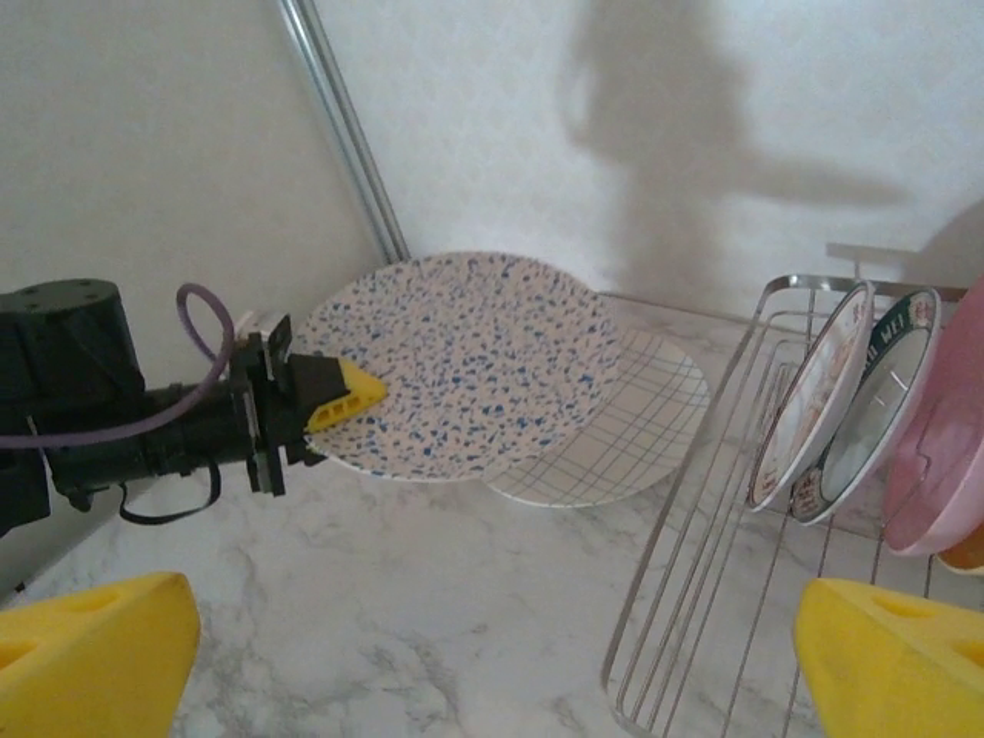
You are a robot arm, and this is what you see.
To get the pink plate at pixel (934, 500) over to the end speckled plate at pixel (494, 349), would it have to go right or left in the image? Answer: left
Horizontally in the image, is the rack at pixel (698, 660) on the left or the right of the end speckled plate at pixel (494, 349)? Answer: right
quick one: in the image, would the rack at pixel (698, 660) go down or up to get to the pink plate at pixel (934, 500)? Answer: up
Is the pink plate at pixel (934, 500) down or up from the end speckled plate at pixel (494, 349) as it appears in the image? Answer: down
